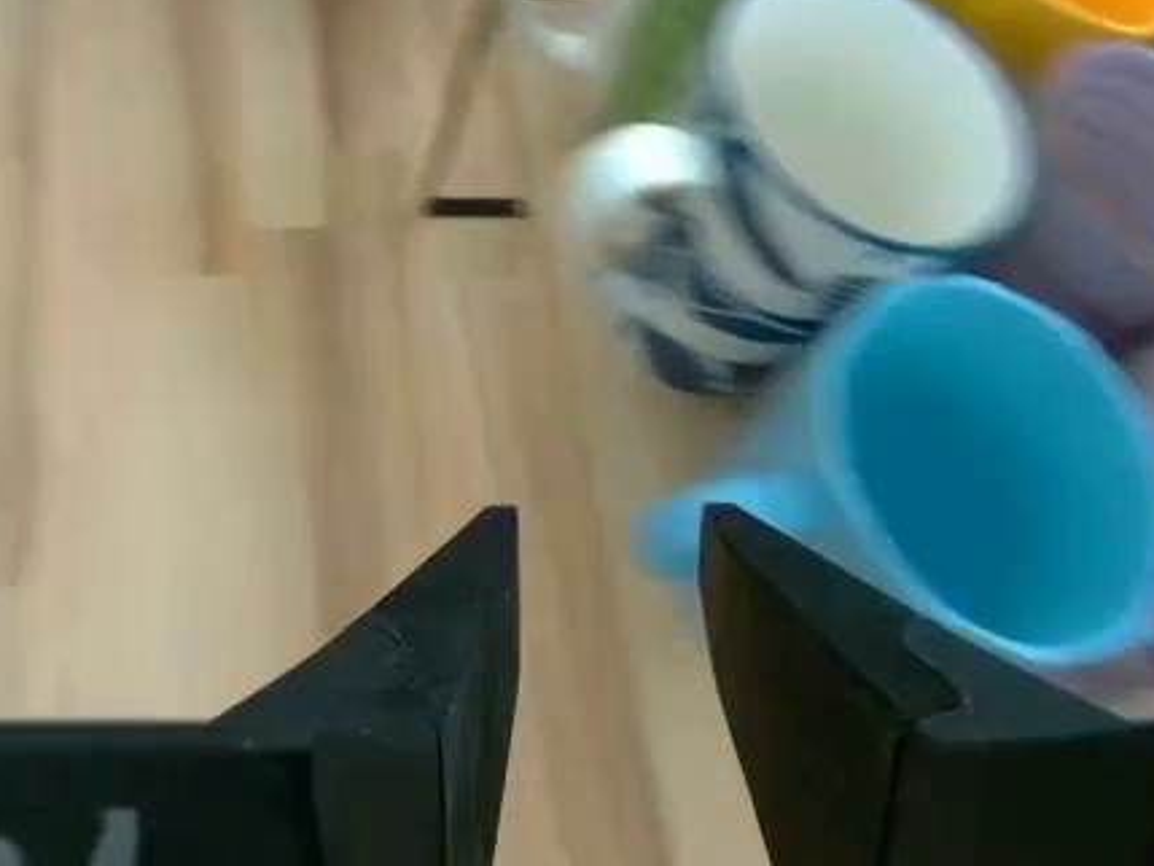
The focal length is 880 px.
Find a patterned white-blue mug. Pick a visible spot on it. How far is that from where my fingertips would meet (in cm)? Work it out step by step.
Where the fingertips would meet: at (622, 537), depth ≈ 10.9 cm
Patterned white-blue mug: at (840, 178), depth ≈ 19.3 cm
Ahead = object depth - fingertip depth = 19.3 - 10.9 = 8.4 cm
Right of the fingertips ≈ 5.6 cm
Down from the fingertips ≈ -6.5 cm
Straight-line distance = sqrt(ahead^2 + right^2 + down^2) = sqrt(8.4^2 + 5.6^2 + (-6.5)^2) = 12.0 cm
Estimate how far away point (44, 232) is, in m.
0.406
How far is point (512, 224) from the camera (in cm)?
47.7
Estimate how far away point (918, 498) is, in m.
0.225
